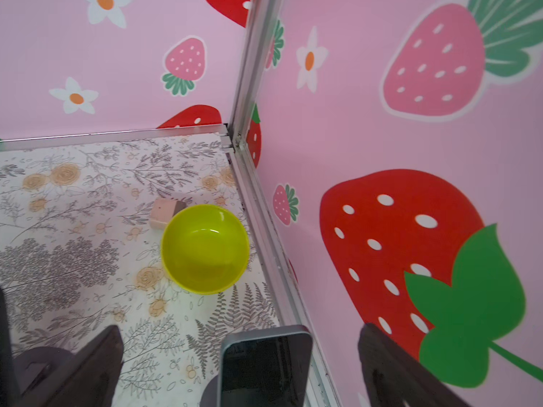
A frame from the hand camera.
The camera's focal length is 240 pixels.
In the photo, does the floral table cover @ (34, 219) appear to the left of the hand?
yes
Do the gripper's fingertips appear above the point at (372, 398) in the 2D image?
Yes.
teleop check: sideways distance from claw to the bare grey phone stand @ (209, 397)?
Around 1.3 inches to the left.
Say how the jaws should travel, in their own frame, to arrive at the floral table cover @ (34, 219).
The gripper should go 11.1 inches to the left, 3.3 inches down and 9.1 inches forward.
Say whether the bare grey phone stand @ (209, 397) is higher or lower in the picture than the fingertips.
In the picture, the bare grey phone stand @ (209, 397) appears lower than the fingertips.
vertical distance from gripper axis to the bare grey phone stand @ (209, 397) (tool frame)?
Target offset 8.9 inches down.
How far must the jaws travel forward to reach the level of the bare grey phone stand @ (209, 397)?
3.7 inches or so.
